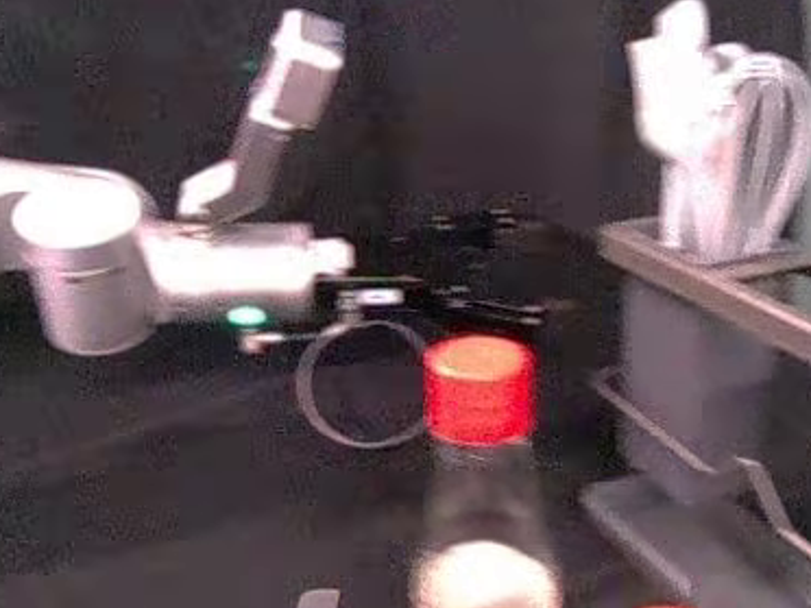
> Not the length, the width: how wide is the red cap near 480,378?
3.1 cm.
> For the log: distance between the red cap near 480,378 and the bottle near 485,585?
6.4 cm.
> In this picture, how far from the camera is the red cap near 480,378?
24.3 cm.
